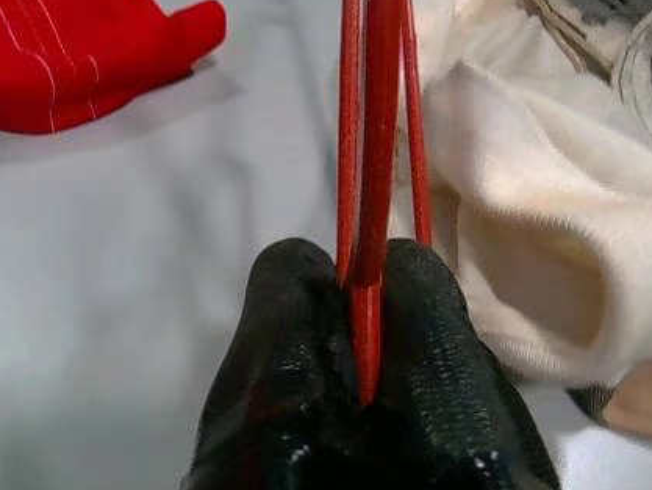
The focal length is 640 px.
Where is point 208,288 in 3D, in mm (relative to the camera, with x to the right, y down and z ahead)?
(-32, 12, 171)

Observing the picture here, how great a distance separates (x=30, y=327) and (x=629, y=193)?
146 millimetres

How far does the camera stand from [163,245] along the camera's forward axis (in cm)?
17.8

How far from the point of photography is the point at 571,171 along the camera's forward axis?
5.97 inches

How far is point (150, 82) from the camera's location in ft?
0.745

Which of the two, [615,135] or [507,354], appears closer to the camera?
[507,354]

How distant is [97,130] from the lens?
8.15 inches

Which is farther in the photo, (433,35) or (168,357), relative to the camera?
(433,35)

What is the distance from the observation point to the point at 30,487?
0.409ft

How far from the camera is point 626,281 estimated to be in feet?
0.394

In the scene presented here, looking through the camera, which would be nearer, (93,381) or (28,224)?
(93,381)

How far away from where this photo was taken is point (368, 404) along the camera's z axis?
2.60 inches

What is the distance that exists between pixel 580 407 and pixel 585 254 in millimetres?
65

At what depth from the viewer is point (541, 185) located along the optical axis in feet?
0.479

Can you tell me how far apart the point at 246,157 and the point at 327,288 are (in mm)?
146

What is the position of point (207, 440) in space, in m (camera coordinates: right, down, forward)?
(-0.012, 0.020, 0.063)

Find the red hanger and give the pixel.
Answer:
(372, 90)

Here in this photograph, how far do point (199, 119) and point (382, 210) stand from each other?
17.1 centimetres
